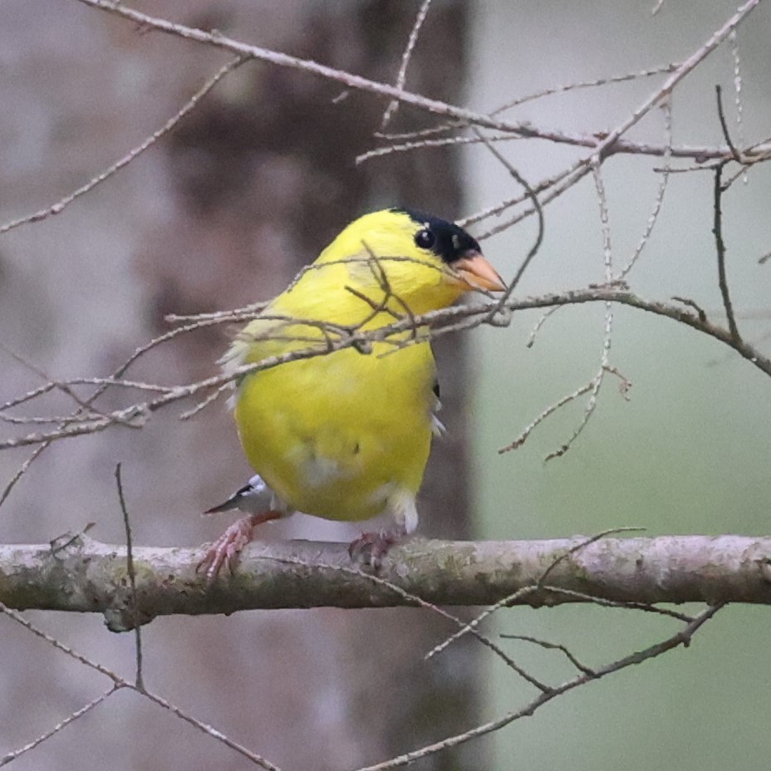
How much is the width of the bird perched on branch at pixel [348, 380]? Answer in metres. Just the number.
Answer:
0.054
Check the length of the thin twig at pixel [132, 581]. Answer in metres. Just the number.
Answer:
0.047
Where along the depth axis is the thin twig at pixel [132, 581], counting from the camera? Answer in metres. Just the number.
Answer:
0.357
